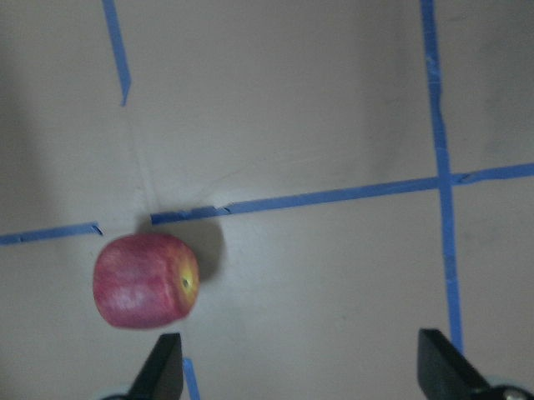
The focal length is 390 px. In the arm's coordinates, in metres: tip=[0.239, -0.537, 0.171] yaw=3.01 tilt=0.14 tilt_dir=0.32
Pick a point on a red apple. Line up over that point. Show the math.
Red apple: pixel (145, 278)
Where the gripper would land: (309, 237)
Gap right in the image ≈ -0.118 m
Gap up in the image ≈ -0.016 m
Image right, in the arm's axes = (cos(yaw), sin(yaw)) = (cos(3.01), sin(3.01)) = (-0.991, 0.131)
Image up, in the arm's axes = (-sin(yaw), cos(yaw)) = (-0.131, -0.991)
Move = gap right * image right + gap up * image up = -0.118 * (-0.991, 0.131) + (-0.016) * (-0.131, -0.991) = (0.119, 0.000) m
Target = tip + move = (0.239, -0.537) + (0.119, 0.000) = (0.358, -0.537) m
Length of the move = sqrt(0.119^2 + 0.000^2) = 0.119 m
Lined up before moving (within 0.02 m)? 0.119 >= 0.02, so no
